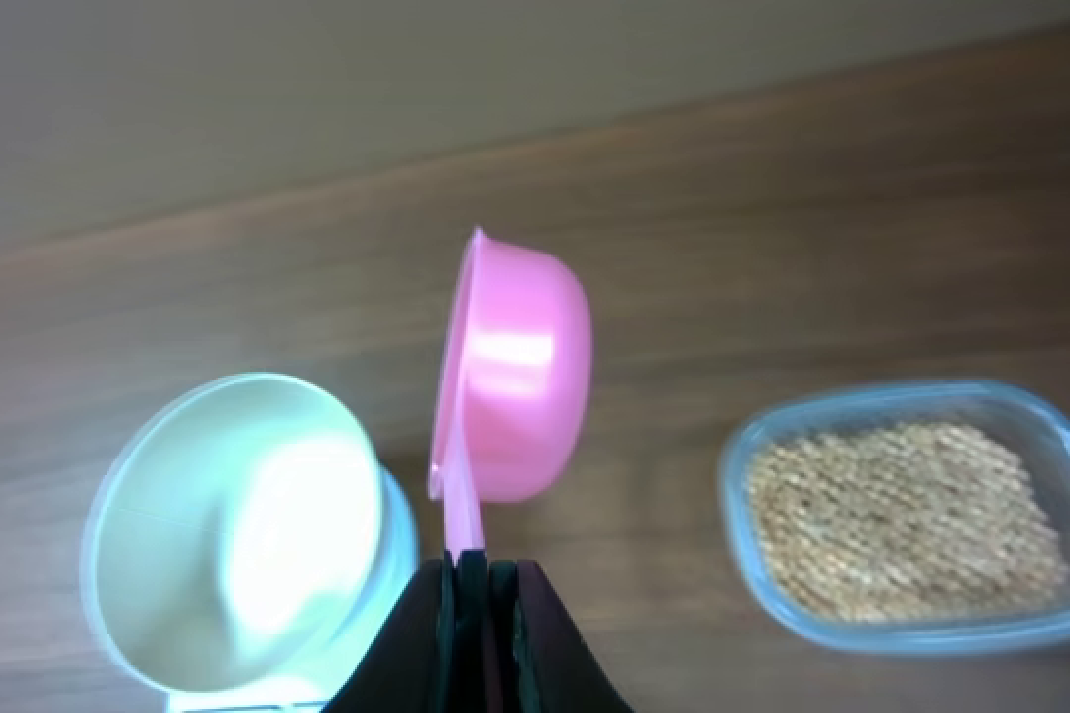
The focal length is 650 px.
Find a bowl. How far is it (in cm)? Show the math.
Location: (995, 407)
Edges: (915, 382), (926, 653)
Apparent span = sqrt((926 - 915)**2 + (653 - 382)**2) = 271 px
True span ~ 12.8 cm
Depth = focal length * true span / apparent span = 650 * 12.8 / 271 = 30.7 cm
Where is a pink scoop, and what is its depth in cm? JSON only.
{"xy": [520, 335], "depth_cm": 12.0}
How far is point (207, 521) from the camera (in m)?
0.403
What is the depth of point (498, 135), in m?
0.543
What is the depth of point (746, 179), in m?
0.480
